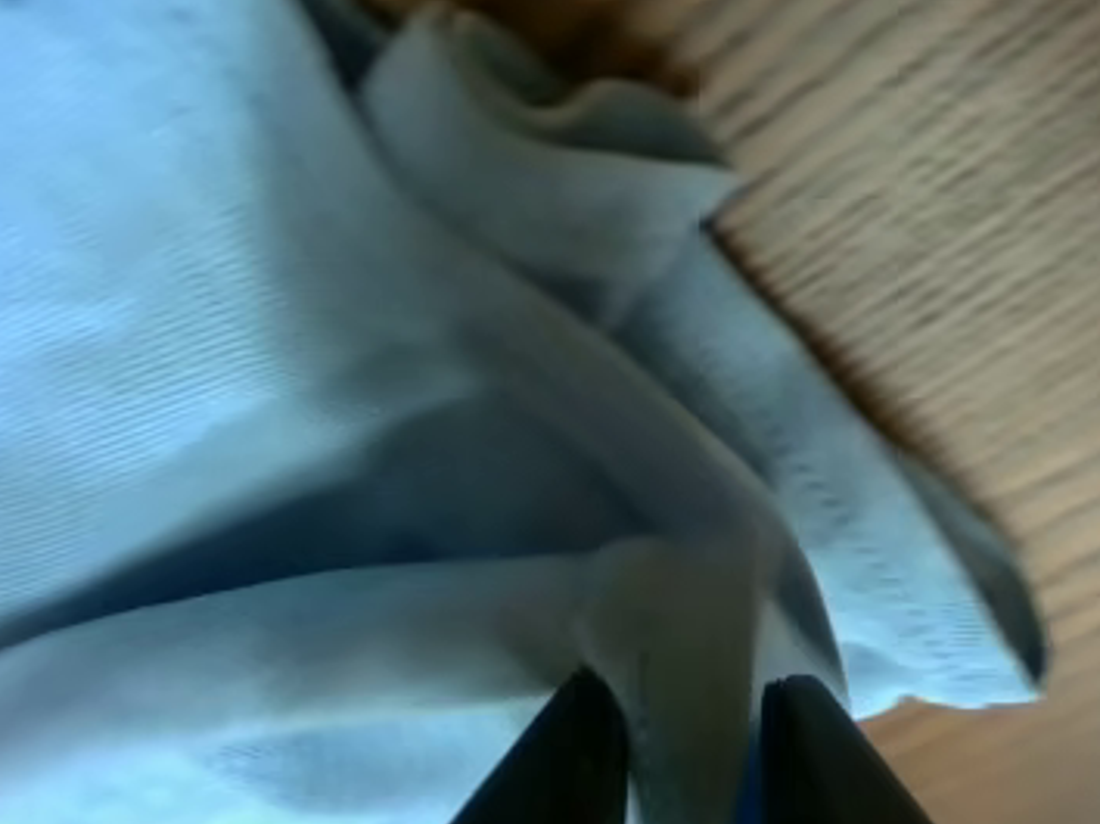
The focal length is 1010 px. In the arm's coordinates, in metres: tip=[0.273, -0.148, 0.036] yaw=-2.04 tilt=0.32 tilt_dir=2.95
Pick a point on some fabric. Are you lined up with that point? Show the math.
Fabric: pixel (275, 418)
Going straight down, the gripper lands at: (669, 509)
Gap right in the picture ≈ -0.043 m
Gap up in the picture ≈ 0.010 m
Picture right, in the arm's axes = (cos(yaw), sin(yaw)) = (cos(-2.04), sin(-2.04)) = (-0.452, -0.892)
Picture up, in the arm's axes = (-sin(yaw), cos(yaw)) = (0.892, -0.452)
Move = gap right · picture right + gap up · picture up = -0.043 · (-0.452, -0.892) + 0.010 · (0.892, -0.452) = (0.028, 0.034) m
New position = tip + move = (0.273, -0.148) + (0.028, 0.034) = (0.301, -0.114) m
Distance to move = √(0.028² + 0.034²) = 0.044 m
Lined up (within 0.02 m)? 0.044 ≥ 0.02, so no
